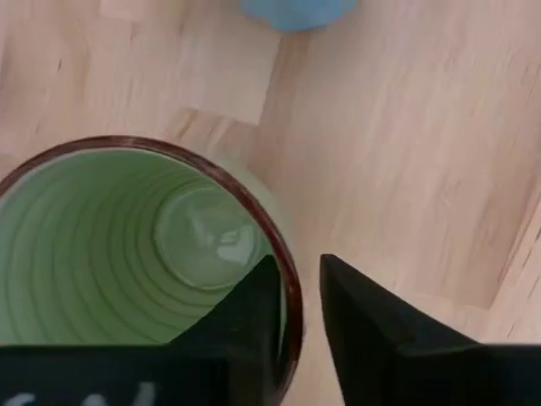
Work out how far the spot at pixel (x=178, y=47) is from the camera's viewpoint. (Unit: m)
0.181 m.
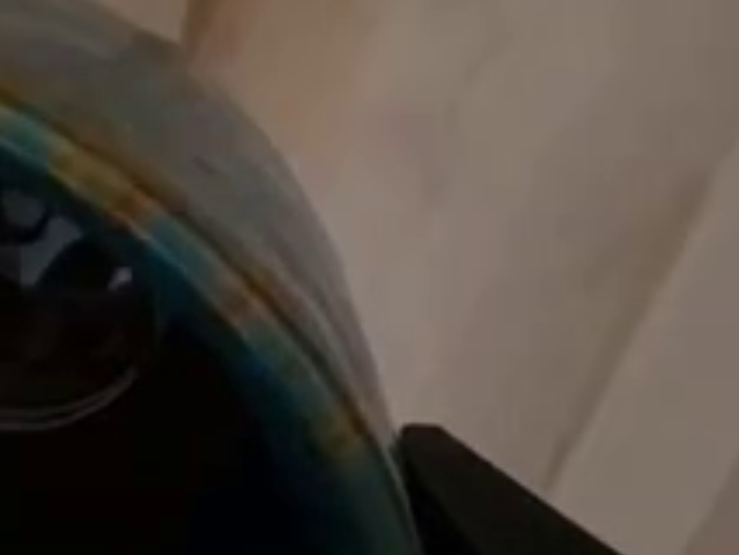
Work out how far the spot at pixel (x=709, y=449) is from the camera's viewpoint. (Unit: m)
0.327 m.
